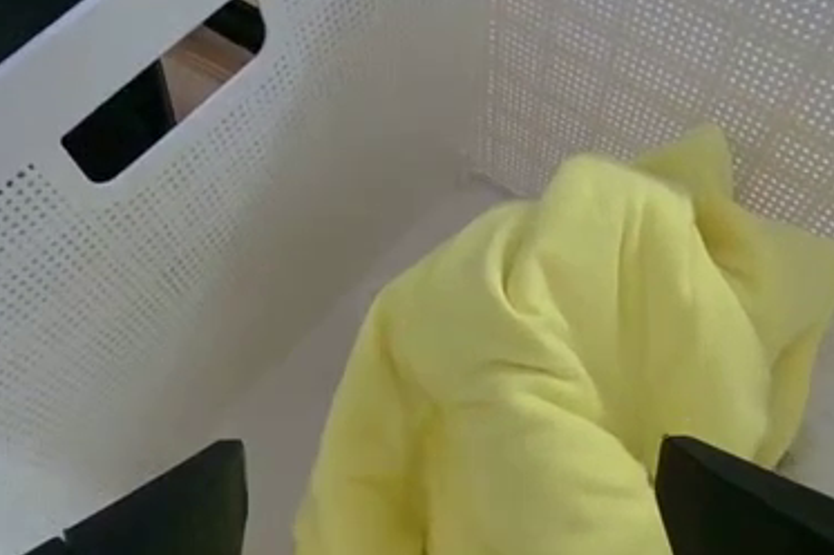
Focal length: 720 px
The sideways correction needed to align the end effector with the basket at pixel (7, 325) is 13.6cm to the left.
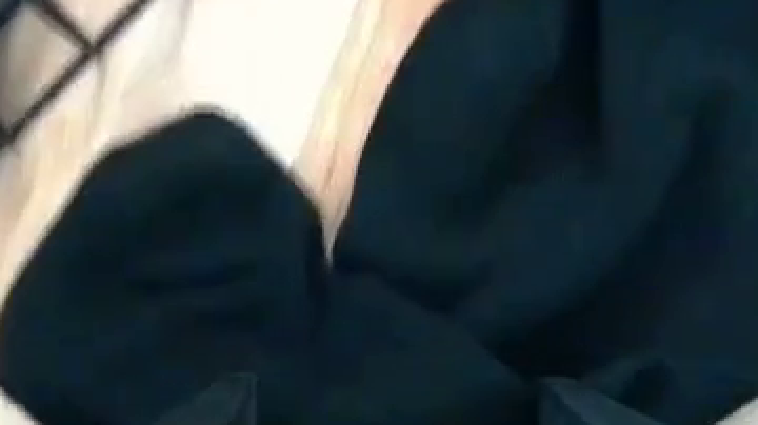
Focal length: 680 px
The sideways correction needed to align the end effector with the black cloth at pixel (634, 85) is 4.5cm to the right.
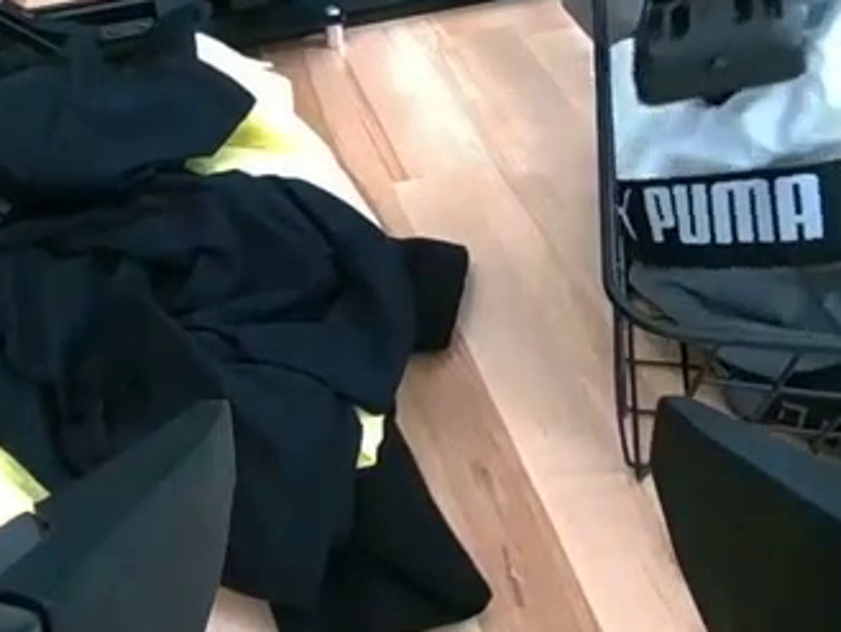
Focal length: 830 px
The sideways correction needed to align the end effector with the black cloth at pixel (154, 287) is 10.4cm to the left.
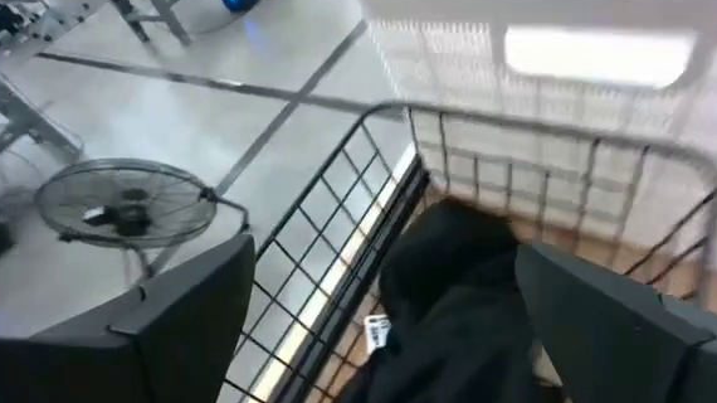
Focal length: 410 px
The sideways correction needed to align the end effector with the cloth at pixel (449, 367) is 4.3cm to the right.
